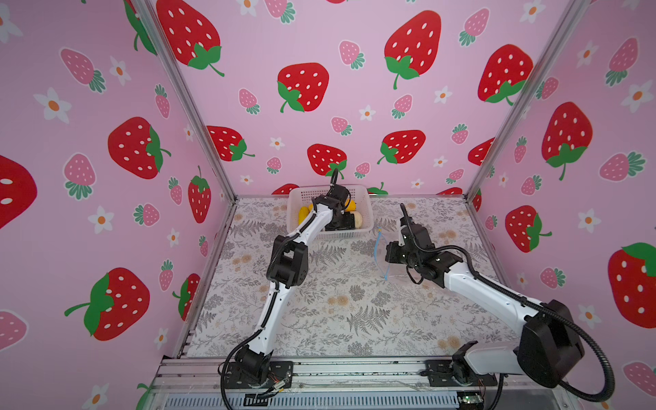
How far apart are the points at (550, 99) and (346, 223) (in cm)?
78.9
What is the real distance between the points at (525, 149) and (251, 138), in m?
1.053
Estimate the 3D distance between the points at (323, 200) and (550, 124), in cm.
76.3
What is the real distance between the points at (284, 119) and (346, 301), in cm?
72.9
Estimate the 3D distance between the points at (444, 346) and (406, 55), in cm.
95.5
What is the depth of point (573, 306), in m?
0.440
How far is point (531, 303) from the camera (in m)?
0.456
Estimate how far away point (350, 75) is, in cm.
85.2
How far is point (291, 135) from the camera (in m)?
1.035
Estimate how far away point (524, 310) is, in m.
0.451
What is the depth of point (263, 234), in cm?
109.9
